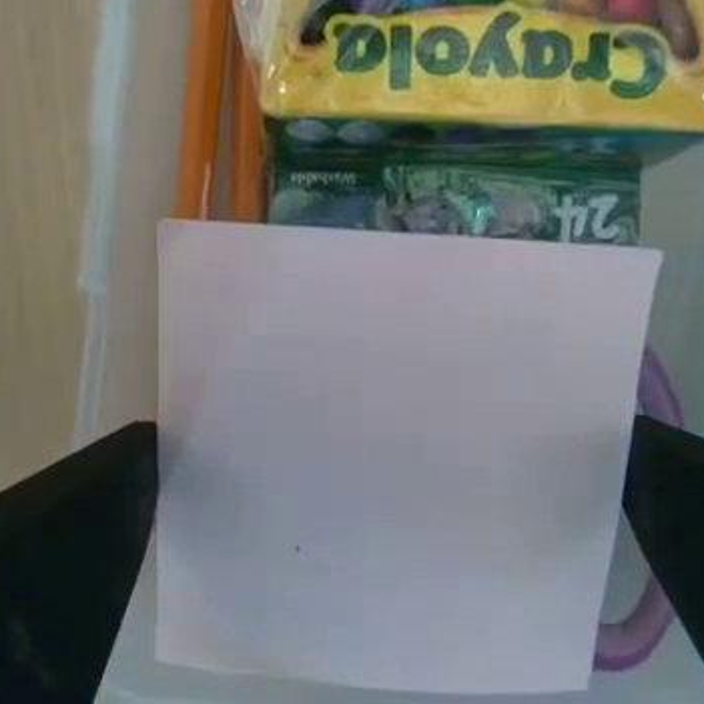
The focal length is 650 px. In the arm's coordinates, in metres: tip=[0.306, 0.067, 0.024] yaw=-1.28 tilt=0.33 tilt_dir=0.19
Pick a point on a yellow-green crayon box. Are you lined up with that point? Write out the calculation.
Yellow-green crayon box: at (568, 65)
Where the gripper would land: (390, 456)
Gap right in the image: about 0.025 m
Gap up in the image: about 0.062 m
Image right, in the arm's axes = (cos(yaw), sin(yaw)) = (cos(-1.28), sin(-1.28)) = (0.287, -0.958)
Image up, in the arm's axes = (-sin(yaw), cos(yaw)) = (0.958, 0.287)
Move = gap right * image right + gap up * image up = 0.025 * (0.287, -0.958) + 0.062 * (0.958, 0.287) = (0.067, -0.006) m
Goal = tip + move = (0.306, 0.067) + (0.067, -0.006) = (0.373, 0.061) m
Length of the move = sqrt(0.067^2 + (-0.006)^2) = 0.067 m
Lined up (within 0.02 m)? 0.067 >= 0.02, so no
